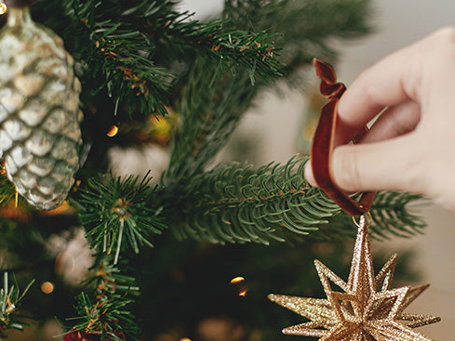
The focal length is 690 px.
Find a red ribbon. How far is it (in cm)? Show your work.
Pixel: (328, 140)
Endpoints: (317, 59), (344, 211)
Size in pixels = sqrt((344 - 317)^2 + (211 - 59)^2) = 154 px
True size: about 7.7 cm
Distance = focal length * true size / size in pixels = 690 * 7.7 / 154 = 34.5 cm
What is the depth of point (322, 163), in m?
0.34
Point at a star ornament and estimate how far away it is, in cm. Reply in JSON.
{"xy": [361, 324], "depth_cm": 36.6}
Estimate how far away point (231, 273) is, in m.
0.47
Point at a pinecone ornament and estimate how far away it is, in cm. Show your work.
Pixel: (33, 110)
Endpoints: (19, 8), (48, 208)
Size in pixels = sqrt((48 - 19)^2 + (208 - 8)^2) = 202 px
True size: about 8.2 cm
Distance = focal length * true size / size in pixels = 690 * 8.2 / 202 = 28.0 cm
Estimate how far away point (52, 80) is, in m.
0.28
